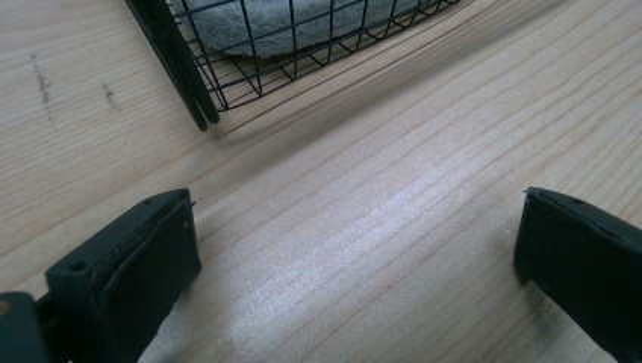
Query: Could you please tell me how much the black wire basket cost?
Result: I'm afraid the photo can't tell me how much the basket cost.
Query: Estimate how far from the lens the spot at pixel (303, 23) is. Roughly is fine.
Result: It's roughly 12 cm from the lens.
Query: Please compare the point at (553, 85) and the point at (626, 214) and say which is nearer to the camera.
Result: The point at (626, 214) is in front.
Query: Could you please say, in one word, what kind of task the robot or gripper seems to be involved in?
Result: Manipulation
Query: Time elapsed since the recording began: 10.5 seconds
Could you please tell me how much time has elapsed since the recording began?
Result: 10.5 seconds have elapsed since the recording began.
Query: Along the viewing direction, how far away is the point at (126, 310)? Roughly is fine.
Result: Approximately 6 cm.
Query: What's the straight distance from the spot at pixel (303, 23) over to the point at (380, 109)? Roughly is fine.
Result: Estimated: 4 cm.
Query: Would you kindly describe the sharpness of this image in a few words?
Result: Slightly soft and grainy
